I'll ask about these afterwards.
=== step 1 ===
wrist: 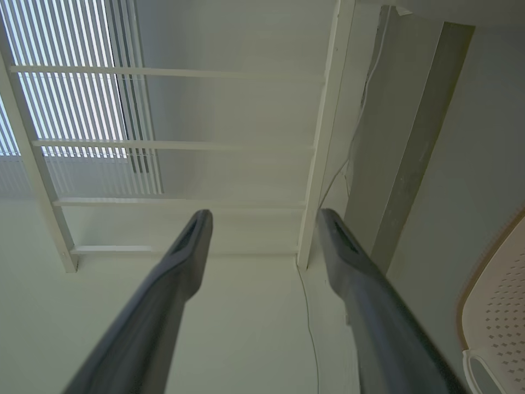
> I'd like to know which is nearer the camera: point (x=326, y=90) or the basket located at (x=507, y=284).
the basket located at (x=507, y=284)
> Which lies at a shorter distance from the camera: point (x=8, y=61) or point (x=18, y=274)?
point (x=8, y=61)
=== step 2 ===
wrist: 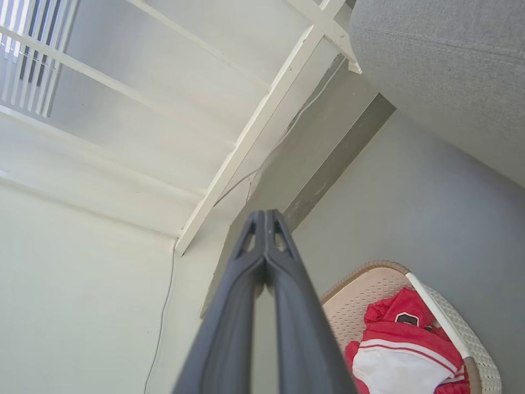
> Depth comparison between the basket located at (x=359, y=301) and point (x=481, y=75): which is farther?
the basket located at (x=359, y=301)
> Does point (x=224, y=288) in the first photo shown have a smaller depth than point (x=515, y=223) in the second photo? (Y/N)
N
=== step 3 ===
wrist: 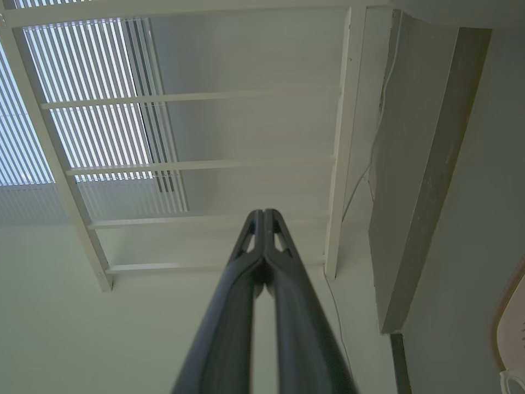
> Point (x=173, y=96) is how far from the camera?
~66.1 cm
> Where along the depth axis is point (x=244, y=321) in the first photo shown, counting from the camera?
~89.7 cm
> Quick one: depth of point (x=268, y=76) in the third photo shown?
~86.0 cm
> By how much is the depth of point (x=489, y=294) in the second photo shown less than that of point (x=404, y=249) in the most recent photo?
37.3 cm
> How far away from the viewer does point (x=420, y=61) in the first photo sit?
~56.2 cm
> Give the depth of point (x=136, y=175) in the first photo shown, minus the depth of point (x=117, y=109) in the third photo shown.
18.1 cm
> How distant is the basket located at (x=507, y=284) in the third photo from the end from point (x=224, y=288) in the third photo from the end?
~75.2 cm
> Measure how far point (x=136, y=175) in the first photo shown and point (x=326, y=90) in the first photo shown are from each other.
~73.5 cm
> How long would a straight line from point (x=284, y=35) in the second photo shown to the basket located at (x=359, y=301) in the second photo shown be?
~77.8 cm
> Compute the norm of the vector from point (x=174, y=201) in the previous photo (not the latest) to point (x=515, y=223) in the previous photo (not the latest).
~87.6 cm
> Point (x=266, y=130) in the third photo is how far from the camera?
~94.1 cm
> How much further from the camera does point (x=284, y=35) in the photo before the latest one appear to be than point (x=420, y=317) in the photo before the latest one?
~43.6 cm
